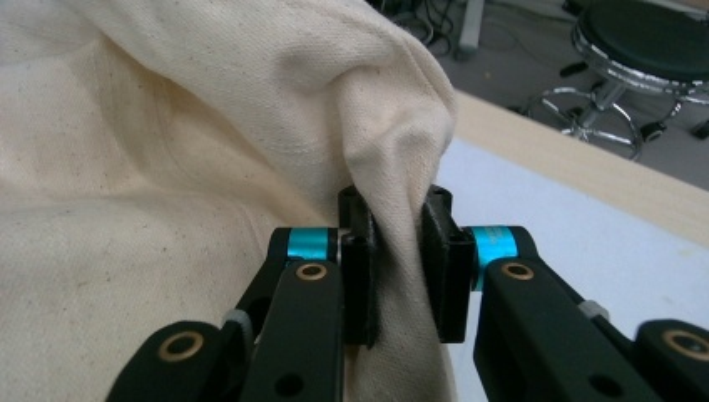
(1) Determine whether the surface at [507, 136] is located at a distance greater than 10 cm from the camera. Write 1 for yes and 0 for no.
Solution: 1
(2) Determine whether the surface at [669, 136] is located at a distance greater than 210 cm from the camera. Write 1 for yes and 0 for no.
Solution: 0
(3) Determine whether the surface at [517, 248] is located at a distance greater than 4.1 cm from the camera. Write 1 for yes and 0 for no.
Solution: 1
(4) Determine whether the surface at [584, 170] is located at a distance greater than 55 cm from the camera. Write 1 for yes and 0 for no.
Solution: 0
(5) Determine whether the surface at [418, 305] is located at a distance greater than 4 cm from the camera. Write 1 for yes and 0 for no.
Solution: 1
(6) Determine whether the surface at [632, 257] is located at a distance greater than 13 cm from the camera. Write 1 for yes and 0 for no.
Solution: 1
